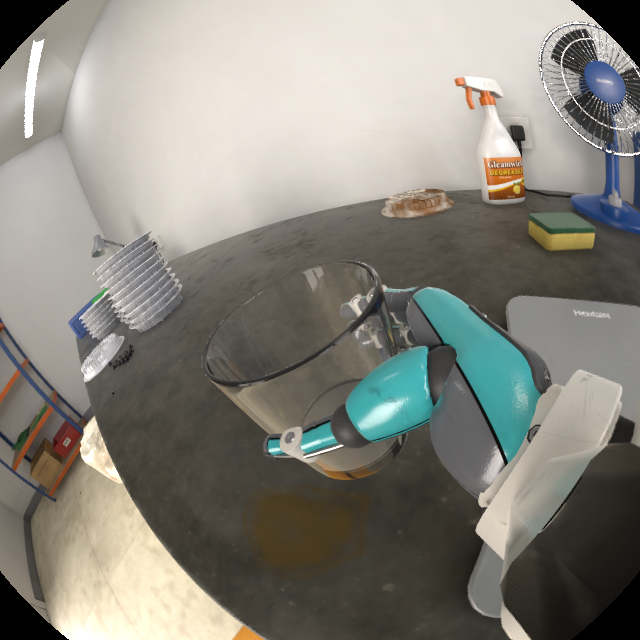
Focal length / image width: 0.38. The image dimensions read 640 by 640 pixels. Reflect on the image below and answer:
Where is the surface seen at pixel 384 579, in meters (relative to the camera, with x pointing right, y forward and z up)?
(0.032, 0.069, -0.128)

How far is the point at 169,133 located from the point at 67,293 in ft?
6.55

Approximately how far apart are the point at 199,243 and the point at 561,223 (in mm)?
1398

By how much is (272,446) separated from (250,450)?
99mm

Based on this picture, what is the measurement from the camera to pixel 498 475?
31 millimetres

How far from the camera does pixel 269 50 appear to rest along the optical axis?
0.41 meters

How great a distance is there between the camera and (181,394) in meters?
0.24

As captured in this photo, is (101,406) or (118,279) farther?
(118,279)

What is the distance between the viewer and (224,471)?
0.489 feet

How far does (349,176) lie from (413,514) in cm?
77.5

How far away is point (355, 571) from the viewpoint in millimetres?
76

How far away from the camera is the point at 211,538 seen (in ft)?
0.35

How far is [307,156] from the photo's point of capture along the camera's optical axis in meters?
0.65

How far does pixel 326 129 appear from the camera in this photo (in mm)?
569

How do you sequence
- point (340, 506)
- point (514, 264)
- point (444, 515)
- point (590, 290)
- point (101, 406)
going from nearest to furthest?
point (444, 515)
point (340, 506)
point (590, 290)
point (514, 264)
point (101, 406)

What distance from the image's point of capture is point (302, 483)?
129mm

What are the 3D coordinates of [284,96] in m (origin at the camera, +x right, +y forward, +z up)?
(-0.109, 0.525, 0.686)

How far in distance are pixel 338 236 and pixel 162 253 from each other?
149.4cm

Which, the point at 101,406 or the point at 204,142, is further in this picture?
the point at 204,142

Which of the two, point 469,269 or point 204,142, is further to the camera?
point 204,142

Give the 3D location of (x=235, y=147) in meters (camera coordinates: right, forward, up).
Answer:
(-0.312, 0.711, 0.636)

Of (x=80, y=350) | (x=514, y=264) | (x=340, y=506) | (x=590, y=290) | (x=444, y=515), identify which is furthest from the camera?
(x=80, y=350)

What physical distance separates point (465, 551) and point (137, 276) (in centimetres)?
59.0
